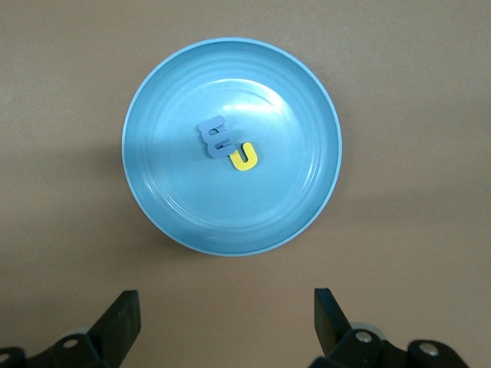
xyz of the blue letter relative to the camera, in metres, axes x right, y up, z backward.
[-0.029, 0.042, -0.269]
